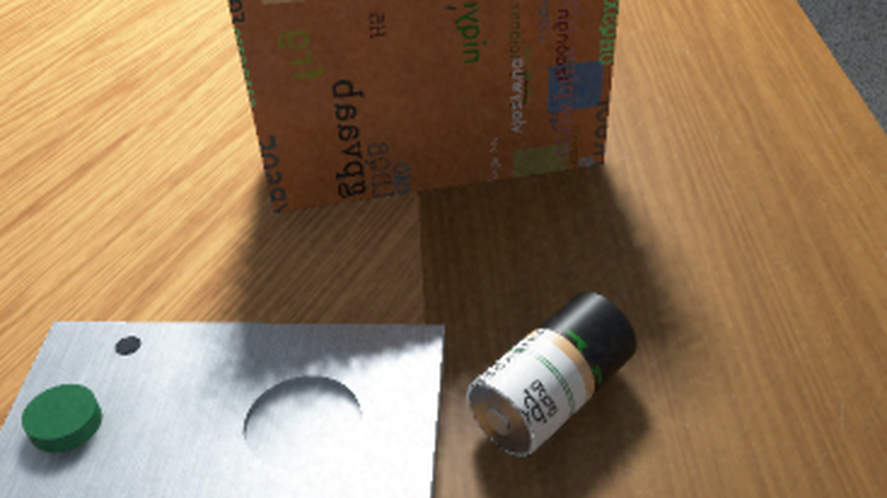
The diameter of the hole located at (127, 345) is 0.010 metres.
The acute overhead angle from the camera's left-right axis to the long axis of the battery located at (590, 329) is 45°.
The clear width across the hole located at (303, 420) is 0.043 metres.
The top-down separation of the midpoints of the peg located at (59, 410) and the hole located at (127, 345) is 0.039 metres.
